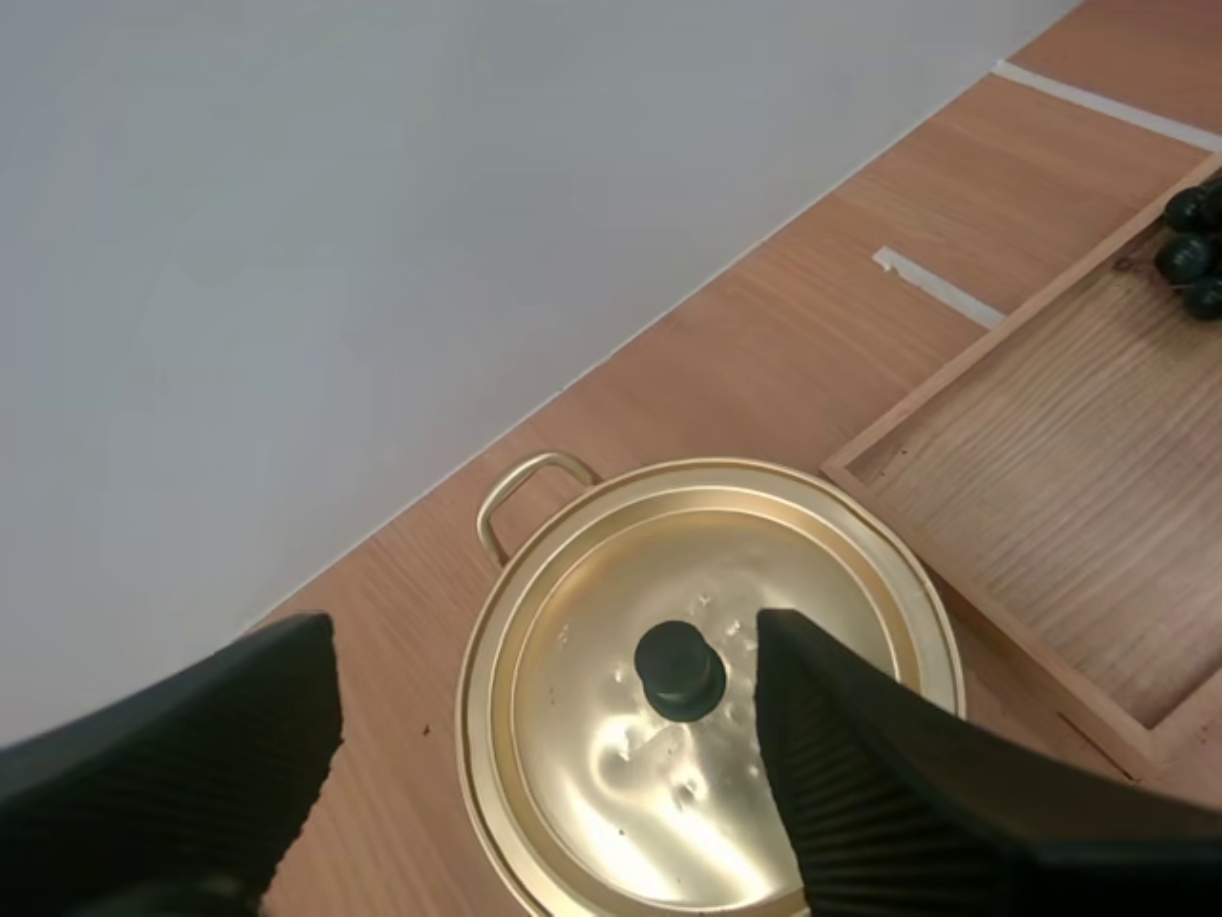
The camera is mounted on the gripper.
Let me know whether the lid knob exceeds 1 centimeter in width.
Yep
What's the range from the camera to the lid knob? Answer in centimetres. Roughly is fine.
23 centimeters
